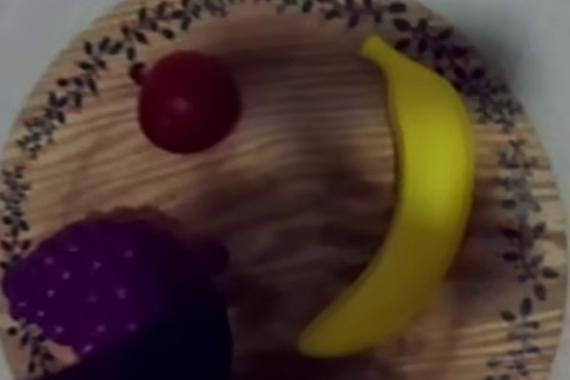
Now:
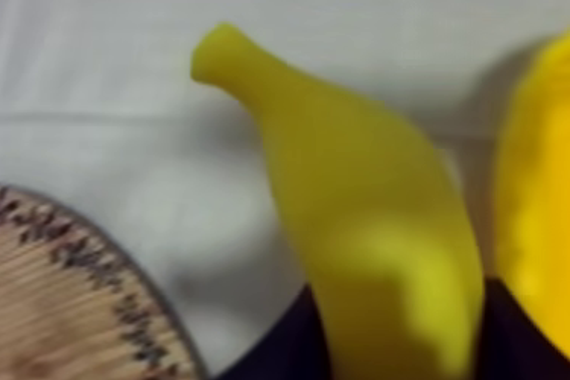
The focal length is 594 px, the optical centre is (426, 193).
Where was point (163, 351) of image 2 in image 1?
[534, 207]
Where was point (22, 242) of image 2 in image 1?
[399, 46]
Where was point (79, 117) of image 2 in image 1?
out of view
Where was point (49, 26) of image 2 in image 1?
out of view
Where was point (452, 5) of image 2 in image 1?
out of view
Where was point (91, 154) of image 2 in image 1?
out of view
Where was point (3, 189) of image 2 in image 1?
out of view
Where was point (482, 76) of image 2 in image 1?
out of view
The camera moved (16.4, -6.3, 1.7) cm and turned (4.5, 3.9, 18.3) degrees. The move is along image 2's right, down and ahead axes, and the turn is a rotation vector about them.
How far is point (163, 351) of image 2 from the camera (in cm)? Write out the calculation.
In image 1: (534, 207)
Lens distortion: too large to triangulate
Depth by eye ≈ 26.1 cm
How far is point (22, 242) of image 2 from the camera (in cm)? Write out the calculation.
In image 1: (399, 46)
Lens distortion: too large to triangulate
Depth by eye ≈ 25.7 cm
